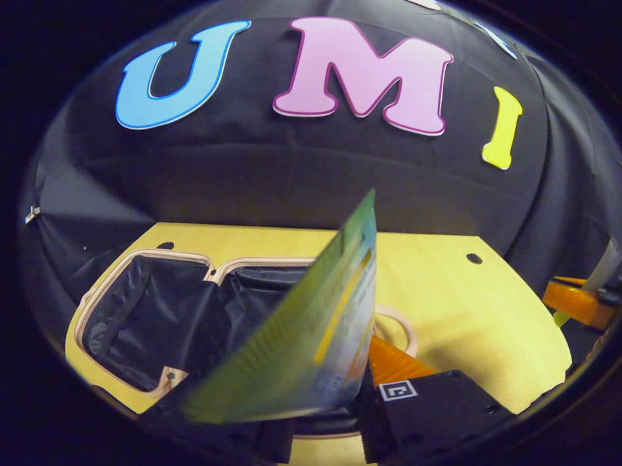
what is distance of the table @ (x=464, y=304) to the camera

about 32.5 cm

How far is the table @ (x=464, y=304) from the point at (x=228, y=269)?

about 47.6 cm

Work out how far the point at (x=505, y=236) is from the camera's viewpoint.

about 53.8 cm

